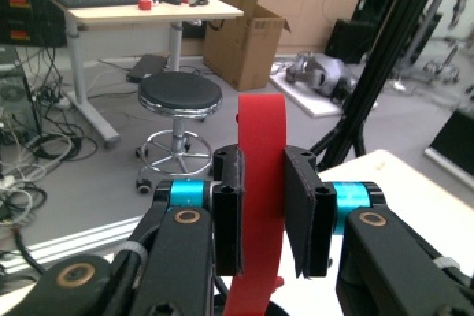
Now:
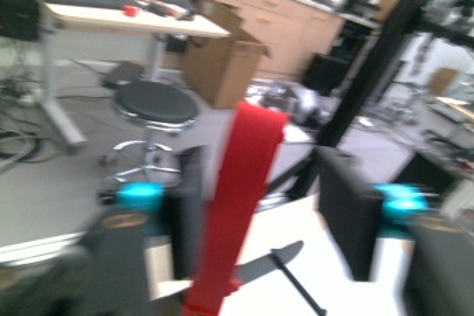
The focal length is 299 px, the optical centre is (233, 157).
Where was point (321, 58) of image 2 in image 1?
[344, 24]
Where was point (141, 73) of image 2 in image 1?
[164, 64]
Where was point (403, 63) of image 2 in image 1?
[439, 16]
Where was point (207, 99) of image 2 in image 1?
[231, 81]
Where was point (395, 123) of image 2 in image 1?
[433, 84]
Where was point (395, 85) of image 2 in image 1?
[432, 42]
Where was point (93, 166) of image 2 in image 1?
[130, 158]
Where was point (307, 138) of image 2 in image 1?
[334, 110]
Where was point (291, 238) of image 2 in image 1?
hidden
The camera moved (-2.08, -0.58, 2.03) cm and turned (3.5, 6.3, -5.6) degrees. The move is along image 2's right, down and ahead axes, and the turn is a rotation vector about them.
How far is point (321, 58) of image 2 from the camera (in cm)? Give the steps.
Match in image 1: (344, 24)
Lens distortion: small
With the camera's turn undone = (344, 24) rotated by (-3.5, -6.3, 5.6) degrees = (317, 59)
Shift in x = 317 - 321 = -4 px, too small to triangulate
Depth by eye: about 299.0 cm
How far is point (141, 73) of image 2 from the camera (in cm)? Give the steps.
Match in image 1: (164, 64)
Lens distortion: small
With the camera's turn undone = (164, 64) rotated by (-3.5, -6.3, 5.6) degrees = (139, 73)
Shift in x = 139 - 141 = -2 px, too small to triangulate
Depth by eye: about 229.7 cm
